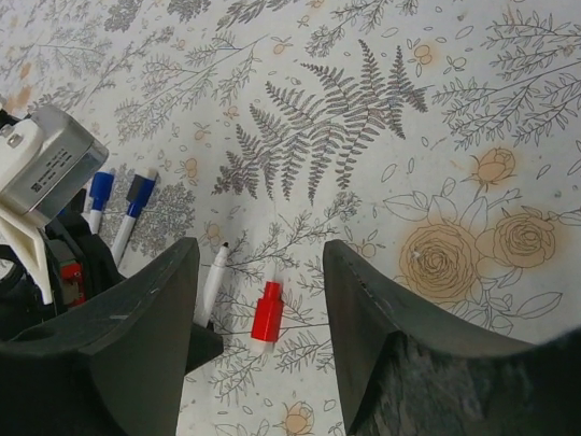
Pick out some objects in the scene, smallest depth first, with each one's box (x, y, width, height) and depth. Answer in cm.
1. red marker cap: [251, 282, 32, 72]; 27.1 cm
2. blue-capped white marker: [112, 168, 45, 98]; 36.8 cm

